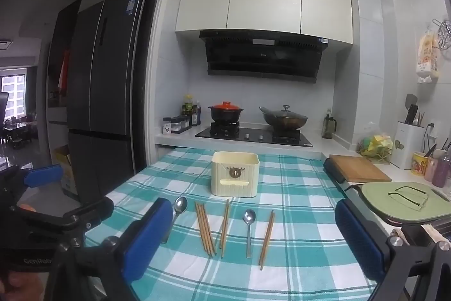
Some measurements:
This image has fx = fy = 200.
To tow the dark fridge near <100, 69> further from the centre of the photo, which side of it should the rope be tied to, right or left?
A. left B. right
A.
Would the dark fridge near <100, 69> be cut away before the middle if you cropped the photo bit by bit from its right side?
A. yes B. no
B.
